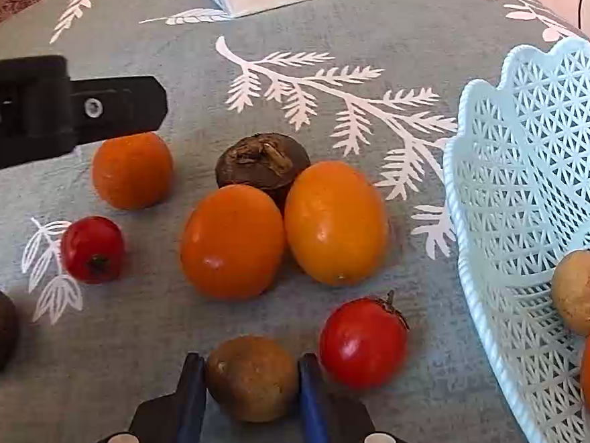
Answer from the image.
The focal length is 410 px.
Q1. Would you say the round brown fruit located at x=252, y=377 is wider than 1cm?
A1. yes

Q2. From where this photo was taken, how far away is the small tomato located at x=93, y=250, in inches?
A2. Looks like 6.1in.

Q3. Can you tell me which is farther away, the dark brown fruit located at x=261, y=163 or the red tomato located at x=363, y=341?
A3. The dark brown fruit is the more distant one.

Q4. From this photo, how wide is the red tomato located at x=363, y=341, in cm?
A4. Maybe 2.8cm.

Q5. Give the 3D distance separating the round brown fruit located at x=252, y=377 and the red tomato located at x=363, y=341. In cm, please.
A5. Around 3.3cm, point to point.

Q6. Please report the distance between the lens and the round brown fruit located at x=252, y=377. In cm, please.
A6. I'd say 11.1cm.

